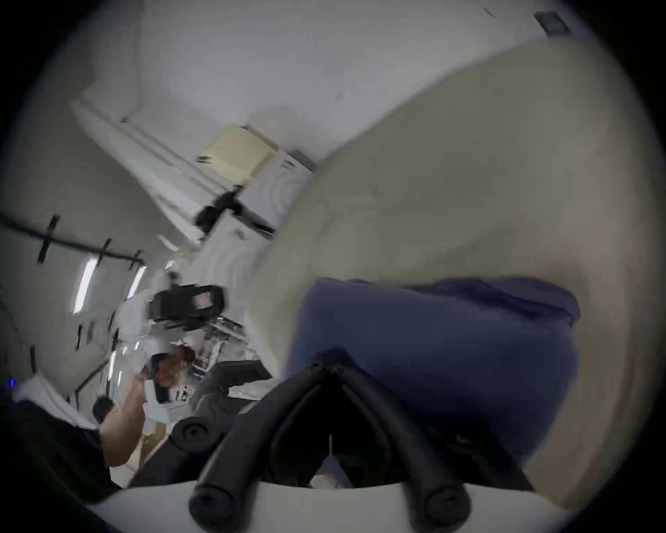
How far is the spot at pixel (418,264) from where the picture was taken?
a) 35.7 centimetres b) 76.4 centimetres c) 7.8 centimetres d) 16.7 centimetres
d

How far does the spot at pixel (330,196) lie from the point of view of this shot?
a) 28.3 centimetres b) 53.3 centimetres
b

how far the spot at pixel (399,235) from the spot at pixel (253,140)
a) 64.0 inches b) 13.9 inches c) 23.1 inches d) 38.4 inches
a

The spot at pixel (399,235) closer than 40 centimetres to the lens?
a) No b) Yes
b

